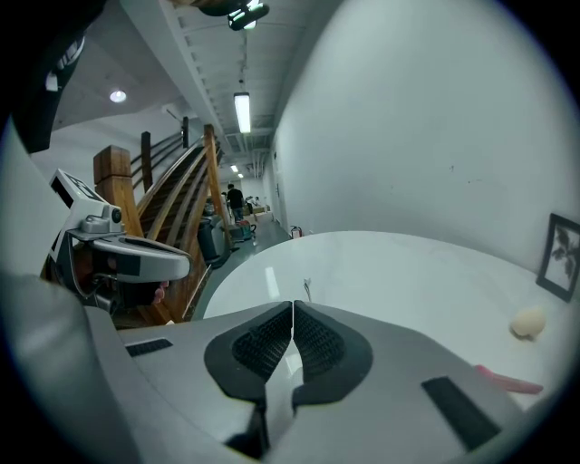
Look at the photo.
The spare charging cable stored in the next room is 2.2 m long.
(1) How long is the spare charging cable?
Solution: The spare charging cable is 2.2 m long.
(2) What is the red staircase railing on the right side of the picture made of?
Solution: The staircase is on the left rather than the right, and its railing is brown and looks like wood.
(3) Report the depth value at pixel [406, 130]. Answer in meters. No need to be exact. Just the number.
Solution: 0.3
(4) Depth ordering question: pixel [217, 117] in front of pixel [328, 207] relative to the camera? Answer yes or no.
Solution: no
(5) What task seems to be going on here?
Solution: A gripper seems to be working with small items on a white table, but the exact task isn't clear.
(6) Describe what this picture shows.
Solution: A wide fisheye view past gray gripper jaws shows a white rounded table with a few small items on it, beside a white wall, with a wooden staircase and a long hallway behind.
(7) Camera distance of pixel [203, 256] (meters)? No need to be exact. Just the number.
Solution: 1.7
